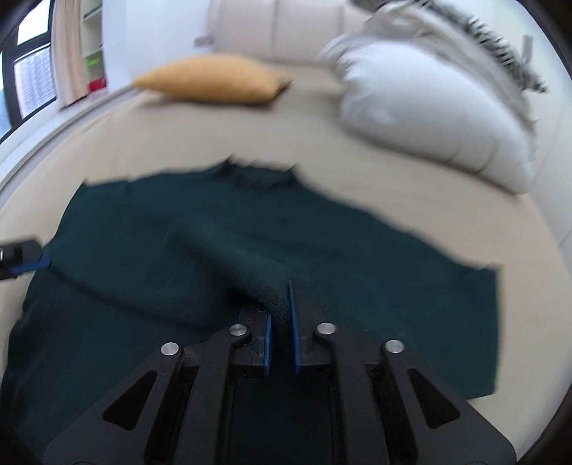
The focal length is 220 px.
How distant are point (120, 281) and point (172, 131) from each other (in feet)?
1.146

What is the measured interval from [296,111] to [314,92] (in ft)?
1.049

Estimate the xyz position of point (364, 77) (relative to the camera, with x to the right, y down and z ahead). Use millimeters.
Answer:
(146, -265, 295)

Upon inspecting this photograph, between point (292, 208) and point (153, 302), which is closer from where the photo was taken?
point (153, 302)

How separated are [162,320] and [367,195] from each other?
0.282m

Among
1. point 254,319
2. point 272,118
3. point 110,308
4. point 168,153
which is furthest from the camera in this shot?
point 272,118

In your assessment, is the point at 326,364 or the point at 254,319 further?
the point at 254,319

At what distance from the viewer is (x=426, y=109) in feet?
0.947

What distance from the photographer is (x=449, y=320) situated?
0.147 metres

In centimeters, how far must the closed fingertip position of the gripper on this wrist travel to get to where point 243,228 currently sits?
9.6

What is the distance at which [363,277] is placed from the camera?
185mm

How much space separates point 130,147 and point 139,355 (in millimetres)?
386

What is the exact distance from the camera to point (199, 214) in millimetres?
218

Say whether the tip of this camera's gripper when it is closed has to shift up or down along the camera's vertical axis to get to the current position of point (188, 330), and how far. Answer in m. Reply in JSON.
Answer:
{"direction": "down", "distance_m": 0.036}

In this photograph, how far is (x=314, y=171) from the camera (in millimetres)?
312

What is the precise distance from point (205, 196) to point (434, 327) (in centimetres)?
27.4

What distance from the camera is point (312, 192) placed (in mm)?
267

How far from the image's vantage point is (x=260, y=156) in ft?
1.080

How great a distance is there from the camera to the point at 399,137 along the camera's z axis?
347 millimetres

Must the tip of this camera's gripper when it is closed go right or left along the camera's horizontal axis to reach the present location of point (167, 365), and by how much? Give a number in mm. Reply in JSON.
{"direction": "left", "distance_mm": 37}

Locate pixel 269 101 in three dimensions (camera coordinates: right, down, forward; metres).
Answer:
(-0.031, -0.378, 0.570)

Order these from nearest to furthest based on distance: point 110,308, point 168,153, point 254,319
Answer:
point 254,319
point 110,308
point 168,153

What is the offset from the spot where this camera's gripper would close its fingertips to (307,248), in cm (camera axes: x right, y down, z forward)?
(2.3, -2.0, 7.2)

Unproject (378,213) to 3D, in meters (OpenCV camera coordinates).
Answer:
(0.126, -0.021, 0.264)

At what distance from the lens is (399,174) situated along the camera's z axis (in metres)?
0.338

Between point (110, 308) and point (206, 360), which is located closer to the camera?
point (206, 360)

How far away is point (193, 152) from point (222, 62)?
42.9cm
